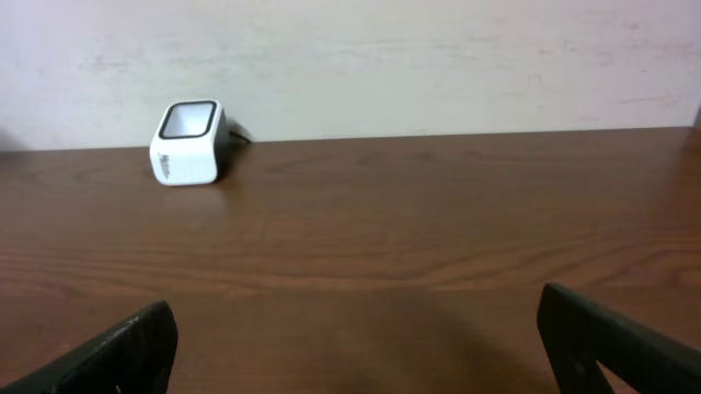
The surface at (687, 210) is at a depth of 0.390 meters.
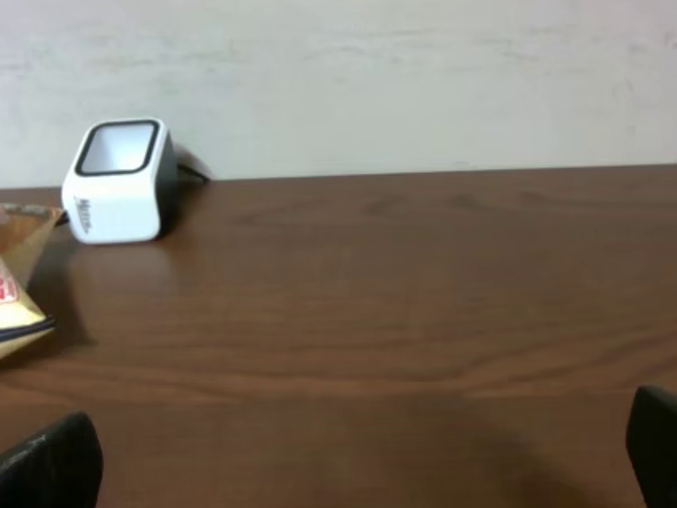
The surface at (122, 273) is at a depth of 0.455 meters.
